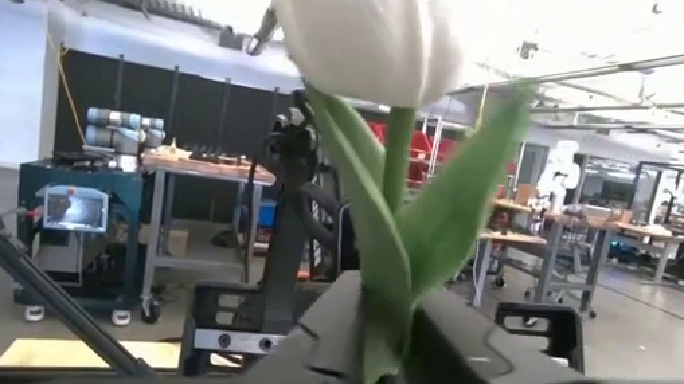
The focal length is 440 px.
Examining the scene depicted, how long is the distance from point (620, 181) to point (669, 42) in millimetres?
1561

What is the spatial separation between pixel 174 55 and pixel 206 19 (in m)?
0.545

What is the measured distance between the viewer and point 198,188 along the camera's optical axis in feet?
11.299

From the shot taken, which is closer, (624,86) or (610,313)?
(610,313)

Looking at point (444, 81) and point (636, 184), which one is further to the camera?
point (636, 184)

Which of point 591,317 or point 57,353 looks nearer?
point 57,353

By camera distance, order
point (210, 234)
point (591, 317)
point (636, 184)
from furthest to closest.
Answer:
point (636, 184), point (591, 317), point (210, 234)

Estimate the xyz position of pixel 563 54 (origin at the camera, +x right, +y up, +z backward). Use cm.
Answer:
(235.6, 146.1, -469.3)

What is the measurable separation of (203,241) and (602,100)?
14.517ft

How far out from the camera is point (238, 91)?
4.379 metres

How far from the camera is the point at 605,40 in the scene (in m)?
4.324

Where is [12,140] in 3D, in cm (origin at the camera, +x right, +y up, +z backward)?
(-331.7, 51.9, -433.0)

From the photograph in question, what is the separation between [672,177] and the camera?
487.9 centimetres

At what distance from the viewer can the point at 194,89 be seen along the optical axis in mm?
4212

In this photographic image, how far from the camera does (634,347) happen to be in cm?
332.4

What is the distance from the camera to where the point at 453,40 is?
8.3 cm

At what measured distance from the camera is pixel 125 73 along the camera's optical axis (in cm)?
396.3

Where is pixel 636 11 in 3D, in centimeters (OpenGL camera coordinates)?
(259.2, 159.0, -390.3)

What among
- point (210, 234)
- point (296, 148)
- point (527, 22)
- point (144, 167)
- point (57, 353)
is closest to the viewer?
point (296, 148)

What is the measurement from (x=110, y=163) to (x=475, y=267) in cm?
277.8

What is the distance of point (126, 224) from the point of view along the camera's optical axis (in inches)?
93.63

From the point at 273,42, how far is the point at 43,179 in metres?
3.194

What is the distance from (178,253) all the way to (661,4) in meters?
4.383
